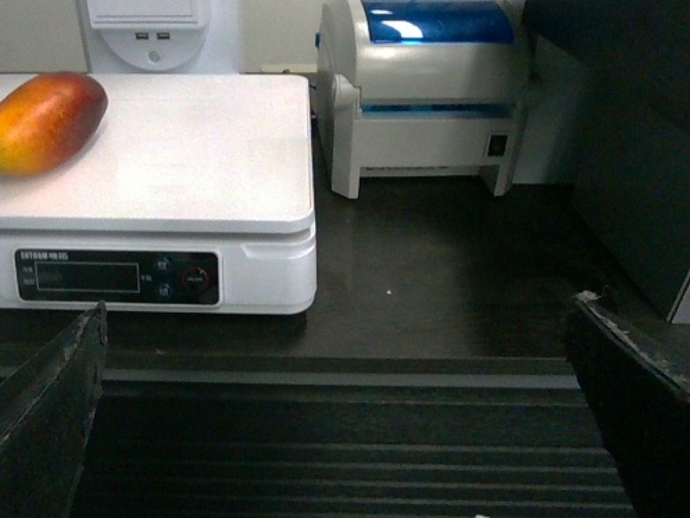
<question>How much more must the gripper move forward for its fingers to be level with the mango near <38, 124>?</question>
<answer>roughly 26.7 cm</answer>
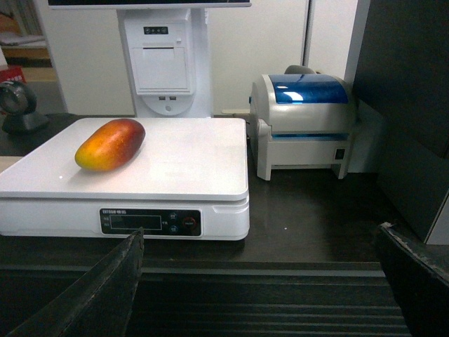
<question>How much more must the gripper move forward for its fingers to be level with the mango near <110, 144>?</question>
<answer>roughly 26.7 cm</answer>
